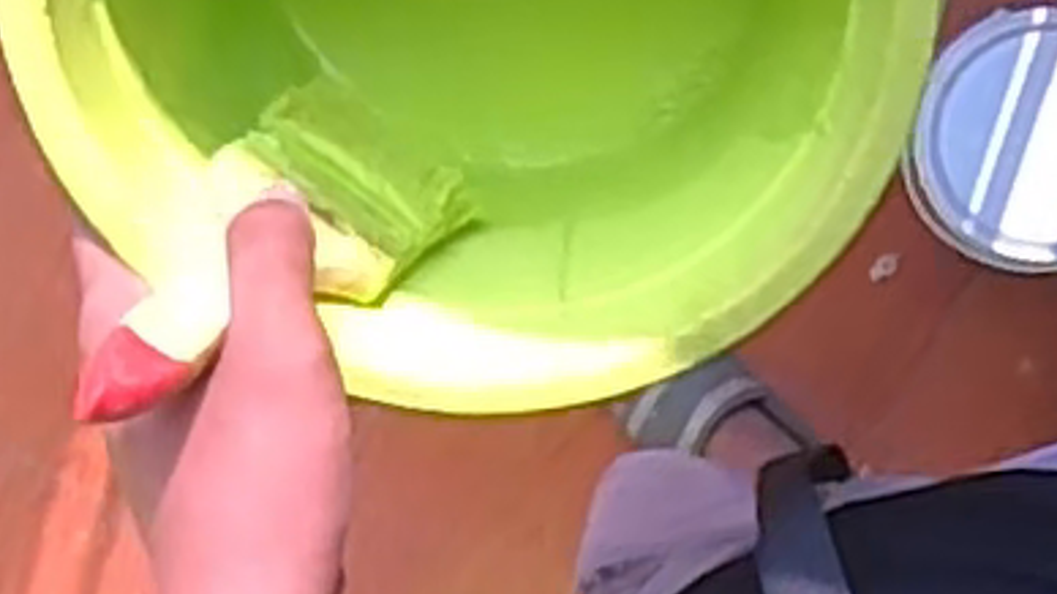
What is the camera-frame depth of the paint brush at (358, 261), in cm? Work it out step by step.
Opposite edges: (80, 420), (403, 137)
Real size across the line of sight ≈ 11.4 cm
Size in pixels = √((403 - 80)² + (420 - 137)²) = 429 px
Focal length ≈ 1730 px
Depth = focal length × real size / size in pixels = 1730 × 11.4 / 429 = 46.0 cm
